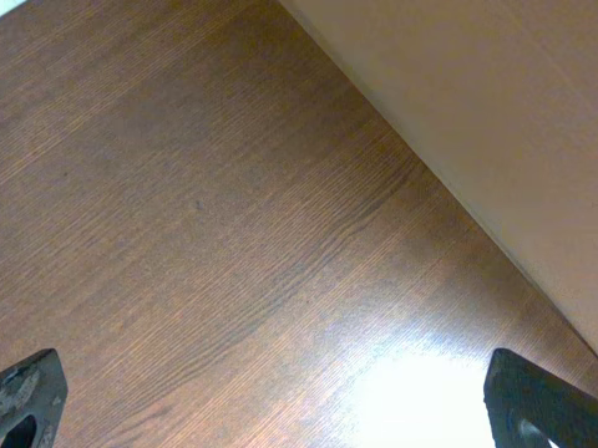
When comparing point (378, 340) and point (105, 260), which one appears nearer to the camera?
point (105, 260)

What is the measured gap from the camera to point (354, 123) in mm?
460

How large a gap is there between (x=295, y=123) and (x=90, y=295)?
27.6 centimetres

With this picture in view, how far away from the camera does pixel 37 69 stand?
40.5cm

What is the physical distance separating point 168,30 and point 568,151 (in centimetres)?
40.4

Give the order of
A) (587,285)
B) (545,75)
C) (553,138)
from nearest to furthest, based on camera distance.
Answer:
(545,75), (553,138), (587,285)

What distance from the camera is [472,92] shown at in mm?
358

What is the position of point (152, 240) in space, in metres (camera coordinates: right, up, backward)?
(-0.148, -0.017, -0.400)

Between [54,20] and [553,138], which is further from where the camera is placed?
[54,20]

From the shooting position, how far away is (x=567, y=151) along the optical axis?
0.33m

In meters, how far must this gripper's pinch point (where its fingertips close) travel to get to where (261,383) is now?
0.33

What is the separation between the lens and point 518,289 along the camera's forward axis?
46.6 centimetres

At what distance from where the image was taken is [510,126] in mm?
352

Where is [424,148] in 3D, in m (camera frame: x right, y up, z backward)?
(0.138, 0.084, -0.455)

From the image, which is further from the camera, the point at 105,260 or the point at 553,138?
the point at 105,260

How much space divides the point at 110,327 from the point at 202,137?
213 mm

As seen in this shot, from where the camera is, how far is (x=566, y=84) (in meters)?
0.29

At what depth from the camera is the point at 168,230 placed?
40.5cm

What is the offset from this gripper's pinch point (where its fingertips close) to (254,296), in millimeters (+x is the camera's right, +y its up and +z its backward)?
(-41, -40, -316)

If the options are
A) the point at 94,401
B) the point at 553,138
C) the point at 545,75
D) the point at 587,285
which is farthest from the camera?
the point at 587,285

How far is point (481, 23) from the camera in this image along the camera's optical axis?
0.31 meters

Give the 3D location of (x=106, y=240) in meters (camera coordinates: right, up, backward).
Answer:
(-0.192, -0.017, -0.392)

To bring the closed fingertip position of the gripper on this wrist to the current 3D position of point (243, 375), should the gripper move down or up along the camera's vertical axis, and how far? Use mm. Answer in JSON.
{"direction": "down", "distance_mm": 115}

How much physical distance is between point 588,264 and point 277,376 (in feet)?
1.03

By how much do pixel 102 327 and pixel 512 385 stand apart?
38.2 cm

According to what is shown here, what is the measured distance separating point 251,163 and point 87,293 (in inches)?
8.20

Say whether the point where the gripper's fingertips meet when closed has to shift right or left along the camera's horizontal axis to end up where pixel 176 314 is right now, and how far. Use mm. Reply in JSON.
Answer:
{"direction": "left", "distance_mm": 117}
